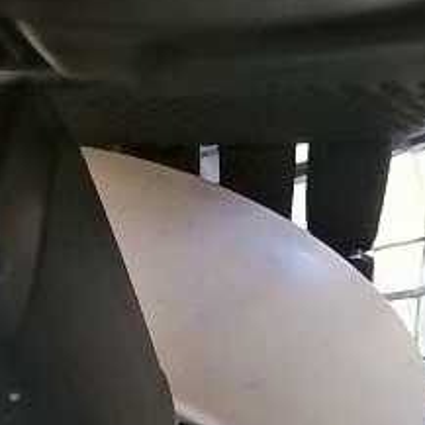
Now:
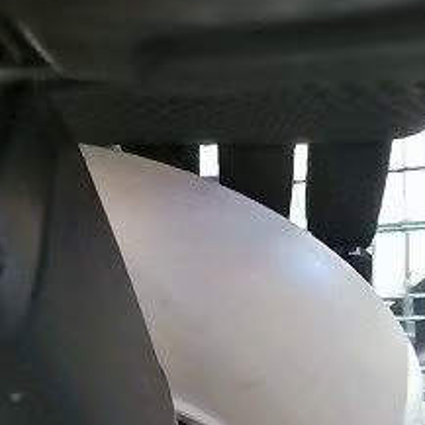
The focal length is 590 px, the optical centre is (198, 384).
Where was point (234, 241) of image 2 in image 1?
moved
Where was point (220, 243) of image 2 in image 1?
moved
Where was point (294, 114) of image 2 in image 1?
on the gripper
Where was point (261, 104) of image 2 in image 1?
on the gripper
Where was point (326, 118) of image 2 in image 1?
on the gripper
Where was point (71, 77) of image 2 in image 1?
on the gripper
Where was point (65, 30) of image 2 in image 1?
on the gripper
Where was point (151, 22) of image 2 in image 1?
on the gripper
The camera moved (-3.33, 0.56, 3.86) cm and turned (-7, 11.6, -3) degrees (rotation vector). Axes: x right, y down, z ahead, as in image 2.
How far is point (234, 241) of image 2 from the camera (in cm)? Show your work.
Same point in image 1: it moved, so can't triangulate
Estimated depth ≈ 10.0 cm
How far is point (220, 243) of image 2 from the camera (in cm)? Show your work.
Same point in image 1: it moved, so can't triangulate
Estimated depth ≈ 9.9 cm
